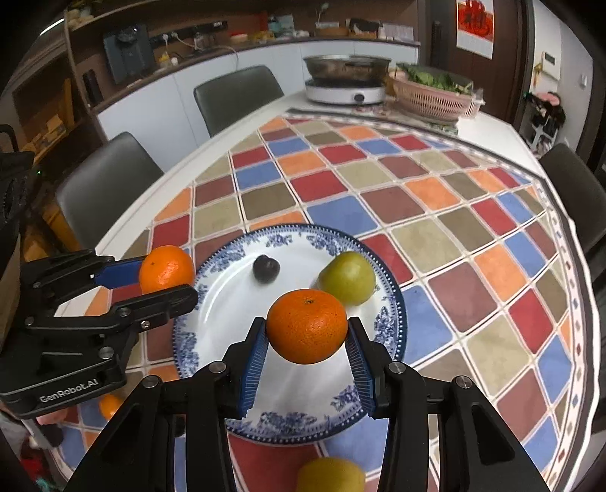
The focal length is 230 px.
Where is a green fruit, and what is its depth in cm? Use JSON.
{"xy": [348, 277], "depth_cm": 17.9}
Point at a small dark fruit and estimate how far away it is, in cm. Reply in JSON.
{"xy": [266, 268], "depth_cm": 22.0}
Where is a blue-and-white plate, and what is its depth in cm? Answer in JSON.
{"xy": [302, 404], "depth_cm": 15.9}
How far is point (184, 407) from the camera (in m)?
0.061
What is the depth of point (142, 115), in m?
0.626
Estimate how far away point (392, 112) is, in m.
0.511
